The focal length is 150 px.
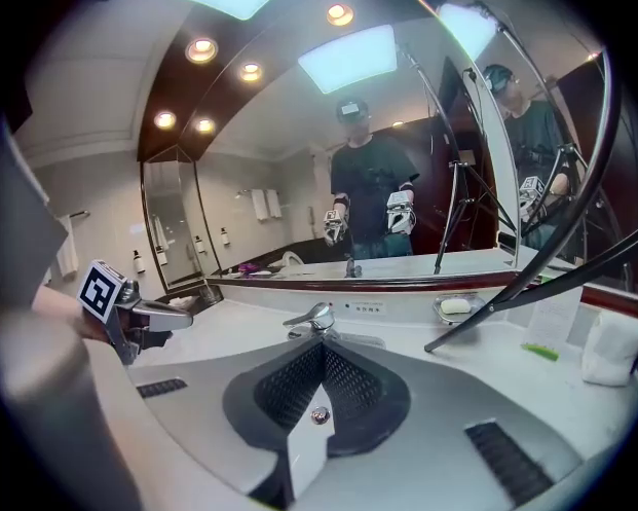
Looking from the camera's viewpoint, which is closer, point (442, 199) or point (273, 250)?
point (442, 199)

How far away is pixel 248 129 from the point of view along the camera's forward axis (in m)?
1.282

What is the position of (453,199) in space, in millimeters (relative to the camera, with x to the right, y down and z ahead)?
(423, -178, 381)

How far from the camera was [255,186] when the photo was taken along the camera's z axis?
5.639 ft

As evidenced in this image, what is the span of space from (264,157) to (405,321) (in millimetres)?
2274

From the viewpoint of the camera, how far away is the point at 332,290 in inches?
16.51

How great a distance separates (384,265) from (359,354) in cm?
75.6

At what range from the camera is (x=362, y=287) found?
1.226ft

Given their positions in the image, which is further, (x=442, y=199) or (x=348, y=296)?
(x=442, y=199)

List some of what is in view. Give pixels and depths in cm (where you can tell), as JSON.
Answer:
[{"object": "metal drain plug", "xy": [320, 414]}, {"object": "white soap bar", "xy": [454, 305], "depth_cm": 23.3}, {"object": "black tripod leg", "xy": [547, 290]}]

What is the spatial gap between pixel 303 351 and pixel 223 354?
47.1 cm

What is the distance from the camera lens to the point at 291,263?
178.6cm

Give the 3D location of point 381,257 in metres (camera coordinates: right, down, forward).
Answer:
(0.384, 0.012, 0.910)

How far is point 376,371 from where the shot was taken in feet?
0.208

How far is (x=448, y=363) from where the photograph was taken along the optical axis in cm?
20.3

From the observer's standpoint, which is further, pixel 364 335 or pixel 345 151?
pixel 345 151

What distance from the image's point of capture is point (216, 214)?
133.8 centimetres

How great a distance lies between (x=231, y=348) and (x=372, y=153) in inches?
43.37
